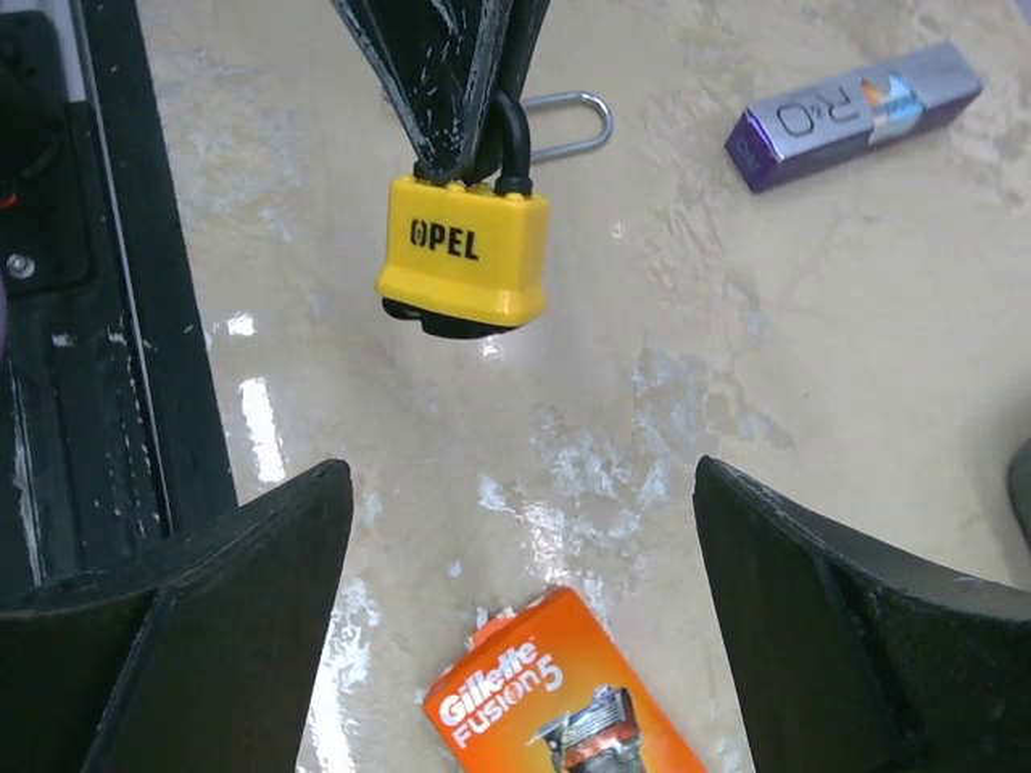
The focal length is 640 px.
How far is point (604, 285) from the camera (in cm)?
42.2
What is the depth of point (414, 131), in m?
0.170
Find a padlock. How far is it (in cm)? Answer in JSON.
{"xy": [467, 245], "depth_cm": 17.2}
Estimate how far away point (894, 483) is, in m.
0.410
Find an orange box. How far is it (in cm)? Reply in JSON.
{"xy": [545, 699], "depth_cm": 33.1}
